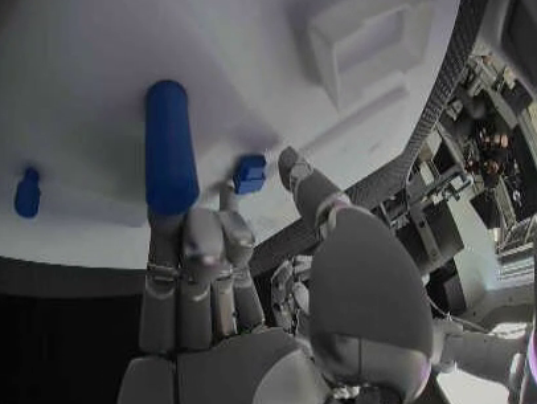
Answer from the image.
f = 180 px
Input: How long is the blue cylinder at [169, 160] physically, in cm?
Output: 3.9
